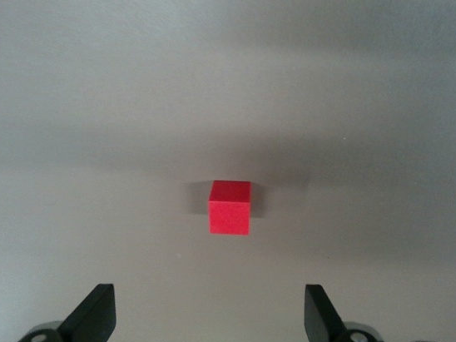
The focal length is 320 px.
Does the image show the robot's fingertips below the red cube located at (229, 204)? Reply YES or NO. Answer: YES
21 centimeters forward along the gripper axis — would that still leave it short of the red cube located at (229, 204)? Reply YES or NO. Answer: NO
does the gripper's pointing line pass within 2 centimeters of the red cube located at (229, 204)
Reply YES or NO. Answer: NO
